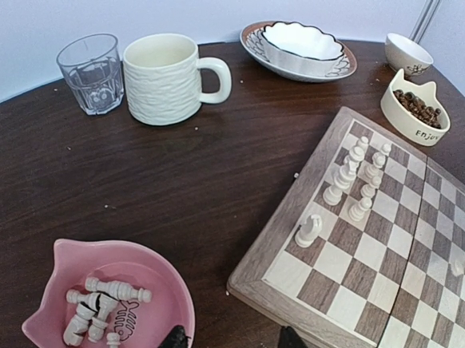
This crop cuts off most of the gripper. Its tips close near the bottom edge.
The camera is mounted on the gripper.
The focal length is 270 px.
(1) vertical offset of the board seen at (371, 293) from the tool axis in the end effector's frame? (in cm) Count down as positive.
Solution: 7.7
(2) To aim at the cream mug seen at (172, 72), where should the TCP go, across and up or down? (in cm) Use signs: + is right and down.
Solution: [-6.6, -10.3]
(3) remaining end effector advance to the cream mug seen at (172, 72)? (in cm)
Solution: 23.3
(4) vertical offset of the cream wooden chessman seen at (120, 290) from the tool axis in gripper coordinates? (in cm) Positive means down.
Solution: 6.3
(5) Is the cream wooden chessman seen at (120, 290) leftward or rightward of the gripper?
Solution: left
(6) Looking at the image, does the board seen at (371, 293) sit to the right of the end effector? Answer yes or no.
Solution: Yes
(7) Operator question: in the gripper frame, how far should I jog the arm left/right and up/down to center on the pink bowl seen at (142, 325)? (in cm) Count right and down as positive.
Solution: [-7.6, 9.1]
